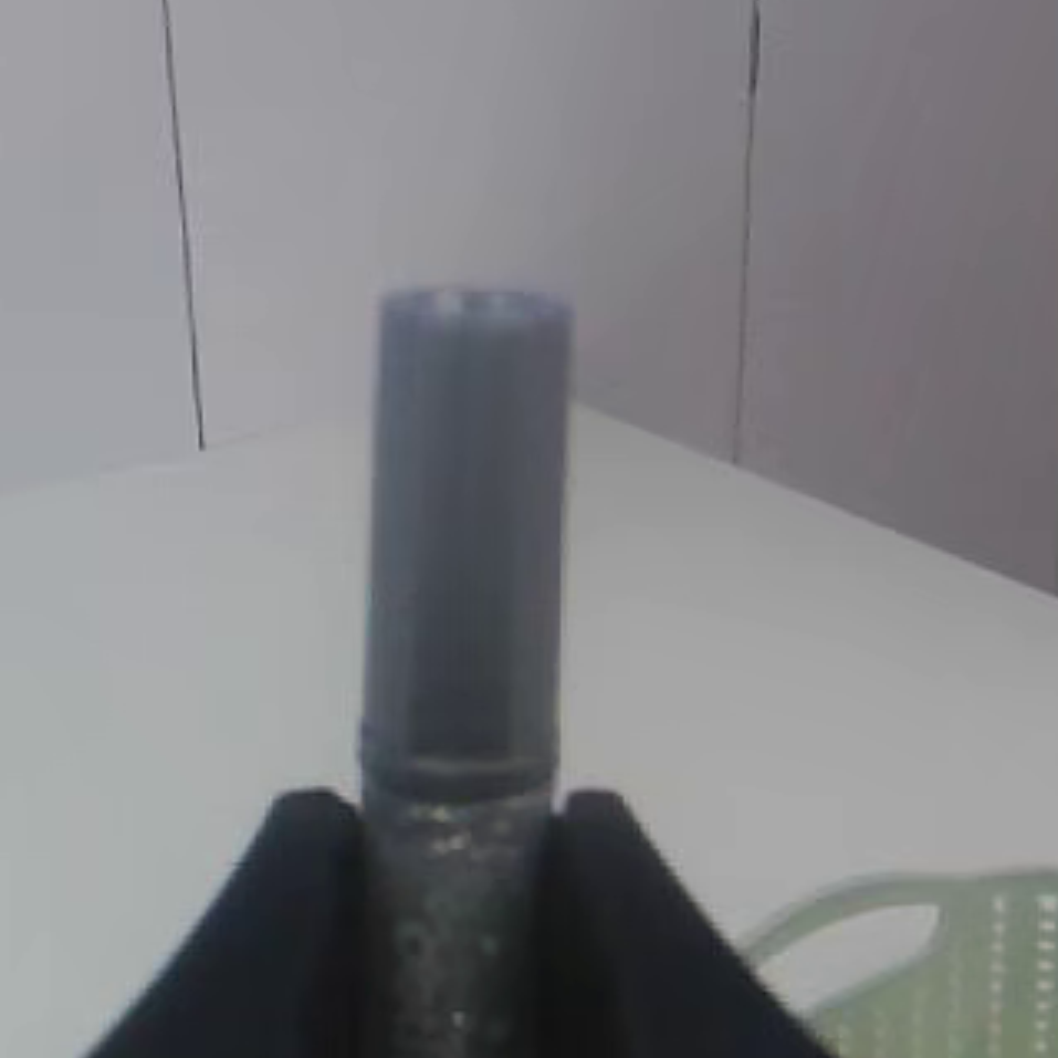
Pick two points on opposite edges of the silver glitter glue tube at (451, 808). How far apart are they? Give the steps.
Real size ~ 1.2 cm
Opposite edges: (363, 806), (548, 812)
Size in pixels = sqrt((548 - 363)**2 + (812 - 806)**2) = 185 px
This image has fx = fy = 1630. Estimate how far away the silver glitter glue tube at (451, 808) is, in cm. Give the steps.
Depth = focal length * real size / size in pixels = 1630 * 1.2 / 185 = 10.6 cm
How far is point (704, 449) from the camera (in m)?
1.084
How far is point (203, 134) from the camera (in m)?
0.849
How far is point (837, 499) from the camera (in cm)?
115.1
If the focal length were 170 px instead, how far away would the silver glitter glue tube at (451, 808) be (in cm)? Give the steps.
Depth = focal length * real size / size in pixels = 170 * 1.2 / 185 = 1.1 cm
